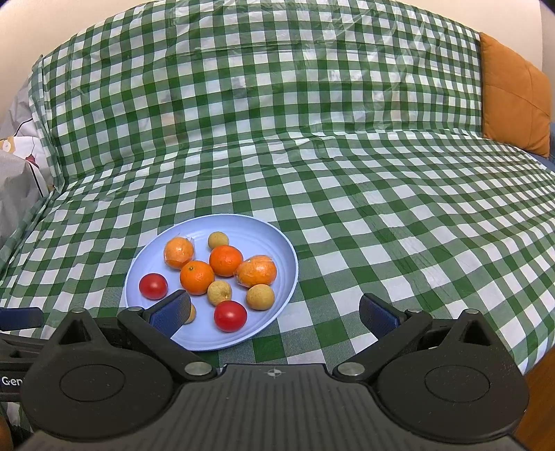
Which of pixel 375,274 and pixel 484,228 is at the front, depth-wise? Reply in plain English. Pixel 375,274, by the look of it.
Which is the more faraway one, pixel 91,287 or pixel 311,413? Reply in plain English. Pixel 91,287 is the more distant one.
When you look at this picture and think about how far things are from the camera, which would you say is nearer, pixel 441,115 or pixel 418,243? Reply in plain English. Pixel 418,243 is closer.
What is the true 3D distance from pixel 311,413 to pixel 91,287? Reply in plain English. About 36.5 centimetres apart.
What is the distance between the camera and pixel 447,243? Reply in plain English. Looks like 31.1 centimetres.
Can you estimate how far pixel 484,228 is from pixel 418,243? Reply in plain English. roughly 15.8 centimetres
how far away is pixel 375,274 from pixel 447,243
Reply in plain English. It's about 13.3 centimetres.
